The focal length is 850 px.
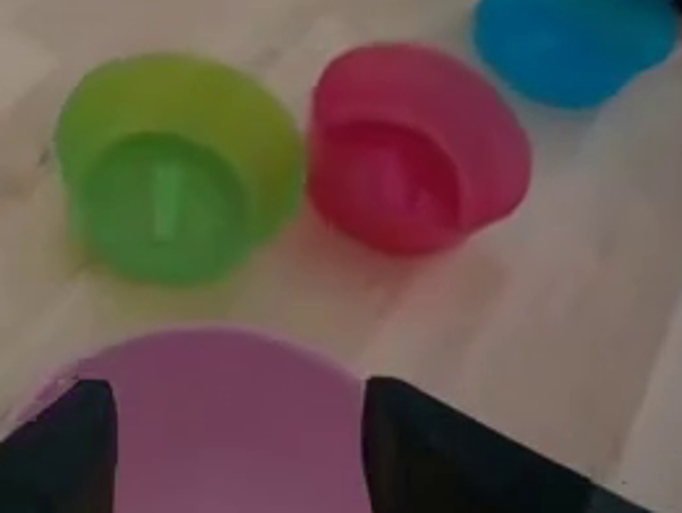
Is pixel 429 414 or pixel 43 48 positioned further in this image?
pixel 43 48

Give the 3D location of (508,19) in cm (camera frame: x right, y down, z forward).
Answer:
(10.3, -15.1, 57.4)

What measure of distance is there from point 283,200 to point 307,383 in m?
0.132

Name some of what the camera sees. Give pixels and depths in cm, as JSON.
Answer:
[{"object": "pink bowl", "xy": [239, 446], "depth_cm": 32.9}]

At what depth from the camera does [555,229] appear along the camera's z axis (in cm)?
51.2

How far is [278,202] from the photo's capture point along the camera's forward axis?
1.398 feet

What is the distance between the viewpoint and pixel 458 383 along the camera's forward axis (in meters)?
0.433

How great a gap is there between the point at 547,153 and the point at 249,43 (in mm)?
191

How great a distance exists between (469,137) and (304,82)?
99 millimetres

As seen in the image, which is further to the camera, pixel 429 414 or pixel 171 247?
pixel 171 247

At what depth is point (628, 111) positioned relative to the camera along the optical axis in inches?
23.24

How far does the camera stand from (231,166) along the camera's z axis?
446mm

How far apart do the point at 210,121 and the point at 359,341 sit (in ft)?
0.447

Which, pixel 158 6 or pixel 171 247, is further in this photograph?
pixel 158 6

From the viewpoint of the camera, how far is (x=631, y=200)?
1.791ft

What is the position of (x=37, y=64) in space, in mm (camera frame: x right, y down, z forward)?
(-165, -106, 442)

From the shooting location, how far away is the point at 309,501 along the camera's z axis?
33.3 cm

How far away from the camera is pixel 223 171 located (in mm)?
445
